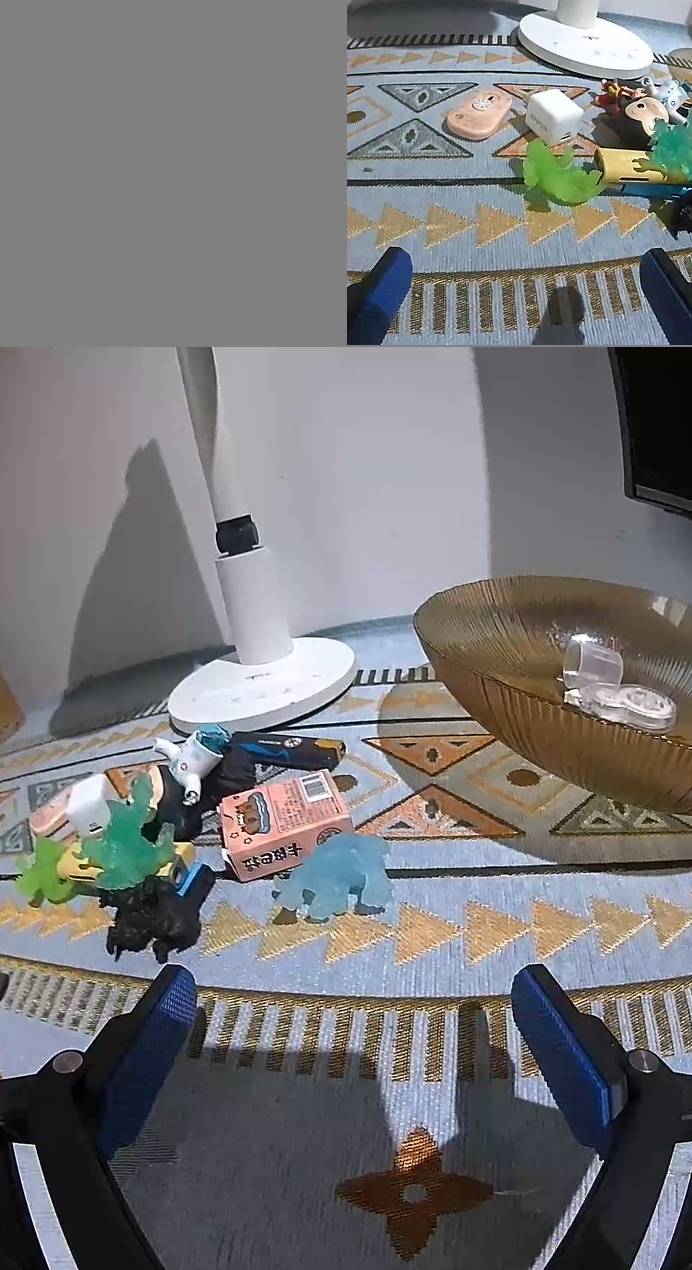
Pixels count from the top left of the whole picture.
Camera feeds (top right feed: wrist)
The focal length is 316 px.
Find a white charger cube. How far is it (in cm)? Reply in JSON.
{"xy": [555, 118], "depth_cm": 19.7}
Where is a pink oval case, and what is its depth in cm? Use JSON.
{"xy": [479, 118], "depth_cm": 20.9}
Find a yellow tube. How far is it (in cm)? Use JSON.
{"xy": [634, 166], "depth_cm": 17.5}
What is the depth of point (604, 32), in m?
0.348
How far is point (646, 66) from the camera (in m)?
0.298
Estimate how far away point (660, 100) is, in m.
0.208
